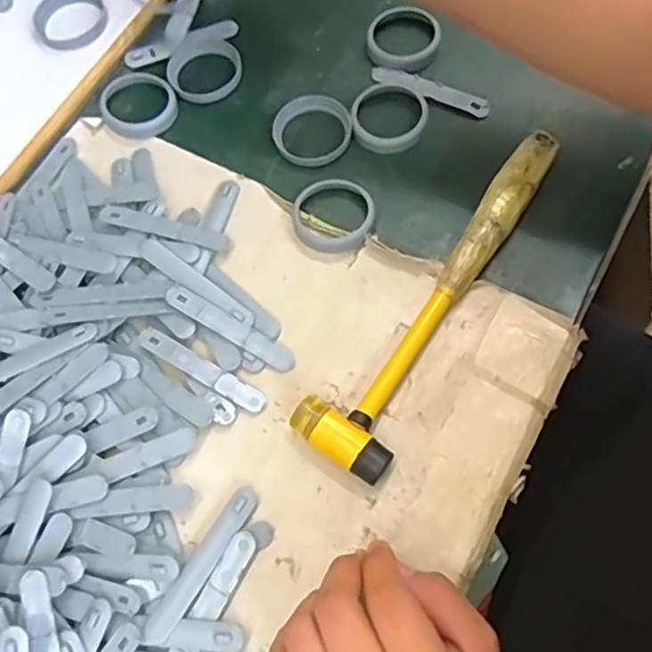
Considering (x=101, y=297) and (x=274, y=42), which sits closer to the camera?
(x=101, y=297)

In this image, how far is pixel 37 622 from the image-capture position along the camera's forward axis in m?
0.343

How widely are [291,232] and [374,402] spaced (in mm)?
136

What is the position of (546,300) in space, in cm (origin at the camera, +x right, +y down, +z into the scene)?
(14.4, -1.7, 41.4)

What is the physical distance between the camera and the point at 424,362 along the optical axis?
403mm

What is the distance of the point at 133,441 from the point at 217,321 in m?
0.092

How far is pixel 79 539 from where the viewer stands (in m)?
0.365

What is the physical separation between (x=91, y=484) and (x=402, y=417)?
7.51 inches

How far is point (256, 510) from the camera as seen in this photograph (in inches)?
14.88

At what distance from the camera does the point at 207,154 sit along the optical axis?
48.2 cm

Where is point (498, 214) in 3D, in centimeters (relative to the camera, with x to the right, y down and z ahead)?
(11.3, -7.3, 41.4)

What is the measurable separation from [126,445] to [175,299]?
0.098 m

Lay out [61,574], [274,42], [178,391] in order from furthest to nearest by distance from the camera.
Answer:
[274,42] > [178,391] > [61,574]

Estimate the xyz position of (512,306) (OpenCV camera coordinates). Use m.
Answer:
(0.122, -0.012, 0.413)

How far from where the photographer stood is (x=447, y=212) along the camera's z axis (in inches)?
17.81

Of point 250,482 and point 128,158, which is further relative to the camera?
point 128,158

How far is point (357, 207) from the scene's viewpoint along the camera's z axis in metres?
0.447

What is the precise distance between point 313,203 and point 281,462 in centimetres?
18.5

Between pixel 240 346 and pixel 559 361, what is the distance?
0.203 meters

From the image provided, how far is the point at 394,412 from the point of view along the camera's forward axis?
39.4 centimetres

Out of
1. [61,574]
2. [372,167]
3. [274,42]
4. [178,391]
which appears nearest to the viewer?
[61,574]

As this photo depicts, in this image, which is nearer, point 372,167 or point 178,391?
point 178,391

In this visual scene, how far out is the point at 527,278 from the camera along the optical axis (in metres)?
0.419
